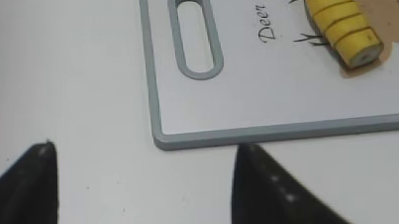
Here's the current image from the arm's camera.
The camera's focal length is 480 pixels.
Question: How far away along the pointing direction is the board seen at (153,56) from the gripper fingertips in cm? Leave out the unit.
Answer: 30.4

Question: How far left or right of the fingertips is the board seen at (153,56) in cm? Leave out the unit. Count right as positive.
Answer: 1.1

